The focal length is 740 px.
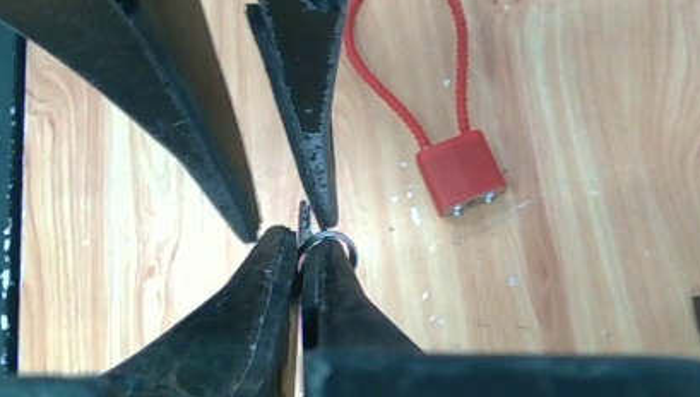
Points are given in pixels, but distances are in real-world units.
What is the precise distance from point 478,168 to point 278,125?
0.108m

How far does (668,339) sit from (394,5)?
209 mm

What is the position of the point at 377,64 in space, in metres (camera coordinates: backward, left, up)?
(-0.381, -0.014, 0.070)

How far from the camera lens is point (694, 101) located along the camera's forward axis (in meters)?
0.347

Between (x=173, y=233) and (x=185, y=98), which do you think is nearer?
(x=185, y=98)

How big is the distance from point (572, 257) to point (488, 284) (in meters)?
0.040

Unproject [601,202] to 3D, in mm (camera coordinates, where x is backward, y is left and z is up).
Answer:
(-344, -117, -2)

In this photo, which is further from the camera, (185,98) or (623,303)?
(623,303)

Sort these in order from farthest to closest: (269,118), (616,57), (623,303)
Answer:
(269,118) > (616,57) > (623,303)

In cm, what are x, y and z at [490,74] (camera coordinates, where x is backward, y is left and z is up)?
(-36.9, -7.0, 6.3)

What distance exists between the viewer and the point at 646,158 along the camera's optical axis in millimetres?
345

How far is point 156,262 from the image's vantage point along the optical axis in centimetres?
37.6

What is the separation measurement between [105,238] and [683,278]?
28.2 centimetres

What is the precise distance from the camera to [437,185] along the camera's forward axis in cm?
34.1

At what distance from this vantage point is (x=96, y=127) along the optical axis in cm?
40.1

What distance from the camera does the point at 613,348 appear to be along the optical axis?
0.328m

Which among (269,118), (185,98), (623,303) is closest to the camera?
(185,98)

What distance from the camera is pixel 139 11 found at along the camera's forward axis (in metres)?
0.120

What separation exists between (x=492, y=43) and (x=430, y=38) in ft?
0.104

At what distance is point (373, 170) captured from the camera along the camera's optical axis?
367 millimetres

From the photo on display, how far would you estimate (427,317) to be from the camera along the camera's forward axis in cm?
34.5

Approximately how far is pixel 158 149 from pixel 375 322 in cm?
31.5

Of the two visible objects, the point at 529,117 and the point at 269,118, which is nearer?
the point at 529,117
